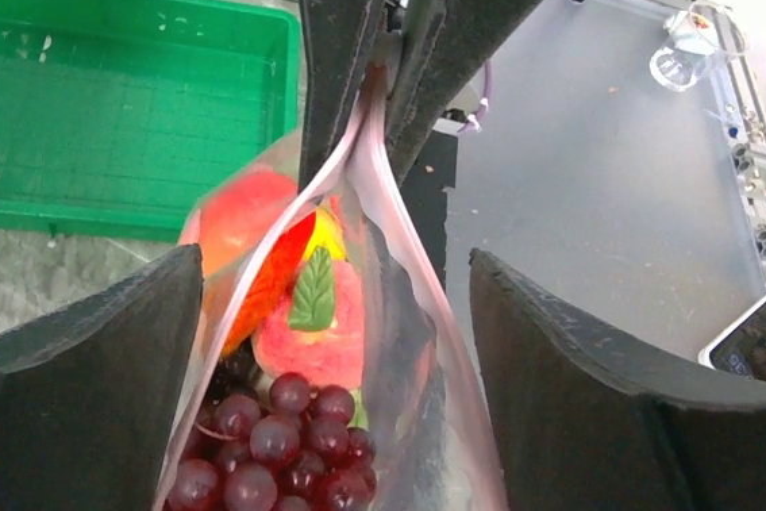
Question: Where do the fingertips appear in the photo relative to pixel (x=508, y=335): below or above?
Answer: above

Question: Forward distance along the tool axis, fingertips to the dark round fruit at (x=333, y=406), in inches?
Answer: 0.3 inches

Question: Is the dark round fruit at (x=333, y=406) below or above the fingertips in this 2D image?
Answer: below

